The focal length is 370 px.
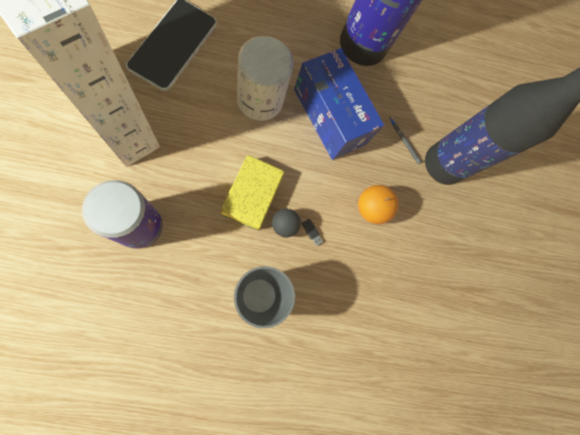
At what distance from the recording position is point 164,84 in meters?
0.56

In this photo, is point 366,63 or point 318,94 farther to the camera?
point 366,63

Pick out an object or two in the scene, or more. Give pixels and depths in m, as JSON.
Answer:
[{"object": "sponge", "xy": [252, 192], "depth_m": 0.531}, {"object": "cup", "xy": [264, 297], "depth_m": 0.530}, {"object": "phone", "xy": [171, 44], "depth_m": 0.578}, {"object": "plug", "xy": [312, 231], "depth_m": 0.556}]

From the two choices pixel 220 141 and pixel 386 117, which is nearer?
pixel 220 141

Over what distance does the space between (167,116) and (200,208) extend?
0.505ft

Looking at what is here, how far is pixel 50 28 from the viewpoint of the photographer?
0.27m

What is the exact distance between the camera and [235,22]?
2.010ft

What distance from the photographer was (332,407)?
51.9cm

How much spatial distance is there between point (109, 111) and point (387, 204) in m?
0.38

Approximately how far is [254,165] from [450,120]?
36.2 cm

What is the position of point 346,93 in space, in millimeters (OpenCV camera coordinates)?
(82, -180, 534)

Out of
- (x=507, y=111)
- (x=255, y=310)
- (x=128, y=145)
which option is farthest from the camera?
(x=255, y=310)

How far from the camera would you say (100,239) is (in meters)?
0.51

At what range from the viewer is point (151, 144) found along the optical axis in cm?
52.8

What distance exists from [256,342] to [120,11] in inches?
21.82

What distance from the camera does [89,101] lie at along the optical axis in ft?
1.20

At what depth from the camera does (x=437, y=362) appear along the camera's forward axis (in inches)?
21.86

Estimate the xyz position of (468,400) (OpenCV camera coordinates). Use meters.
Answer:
(0.269, 0.274, 0.552)
